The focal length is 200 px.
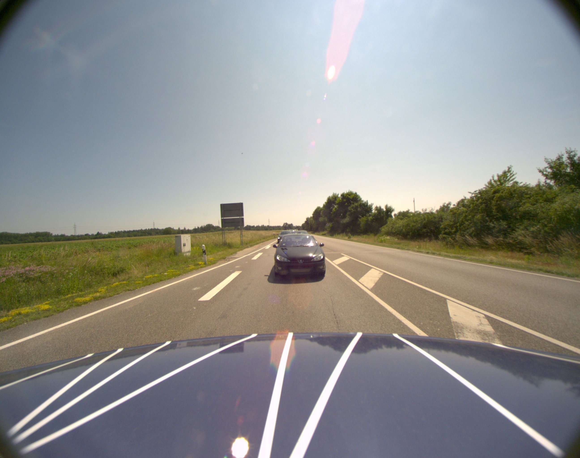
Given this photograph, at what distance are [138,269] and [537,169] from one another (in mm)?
26037

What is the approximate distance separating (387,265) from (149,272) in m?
10.3

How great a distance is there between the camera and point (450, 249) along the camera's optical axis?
13962 millimetres

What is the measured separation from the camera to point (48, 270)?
782cm

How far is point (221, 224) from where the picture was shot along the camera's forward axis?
20.3 metres

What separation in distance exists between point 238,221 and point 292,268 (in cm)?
1528

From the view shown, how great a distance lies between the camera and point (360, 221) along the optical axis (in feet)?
119

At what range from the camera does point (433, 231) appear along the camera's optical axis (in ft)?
62.3

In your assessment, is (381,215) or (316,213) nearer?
(381,215)

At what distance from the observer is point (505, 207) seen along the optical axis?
13.3 metres

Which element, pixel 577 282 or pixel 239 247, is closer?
pixel 577 282

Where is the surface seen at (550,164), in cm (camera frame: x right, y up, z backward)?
(1760, 452, -1380)

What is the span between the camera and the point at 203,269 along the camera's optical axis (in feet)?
30.5

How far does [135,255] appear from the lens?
41.0 feet

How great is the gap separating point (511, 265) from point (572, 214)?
17.1 feet

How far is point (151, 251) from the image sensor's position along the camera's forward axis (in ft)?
40.0

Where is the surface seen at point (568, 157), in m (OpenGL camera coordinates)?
(18.02, 4.79, -13.24)

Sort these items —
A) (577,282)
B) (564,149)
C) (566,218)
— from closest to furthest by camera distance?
(577,282) → (566,218) → (564,149)

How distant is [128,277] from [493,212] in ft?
67.5

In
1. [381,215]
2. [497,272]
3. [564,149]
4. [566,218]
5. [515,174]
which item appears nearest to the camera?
[497,272]

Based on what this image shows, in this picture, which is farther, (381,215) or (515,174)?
(381,215)

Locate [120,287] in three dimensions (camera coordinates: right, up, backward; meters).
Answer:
(-5.46, -1.81, -6.50)

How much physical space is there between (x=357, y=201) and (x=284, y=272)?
146 ft
